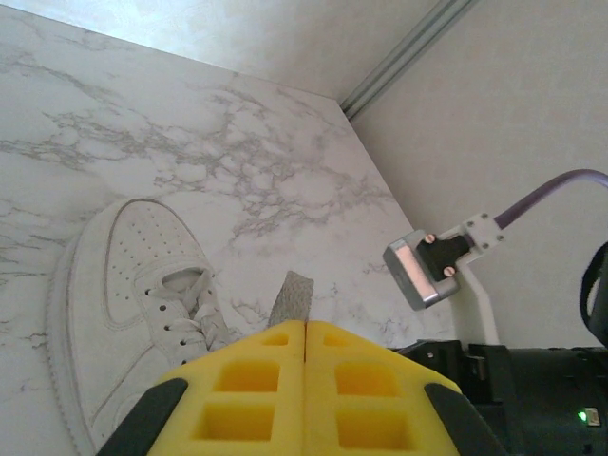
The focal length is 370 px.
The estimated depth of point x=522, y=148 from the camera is 0.581 m.
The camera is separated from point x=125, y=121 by 0.364 m.
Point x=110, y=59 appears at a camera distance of 0.395 m.
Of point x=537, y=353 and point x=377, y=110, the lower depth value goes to point x=537, y=353.
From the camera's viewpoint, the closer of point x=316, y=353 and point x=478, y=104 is point x=316, y=353.
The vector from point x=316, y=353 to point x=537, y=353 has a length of 0.163 m.
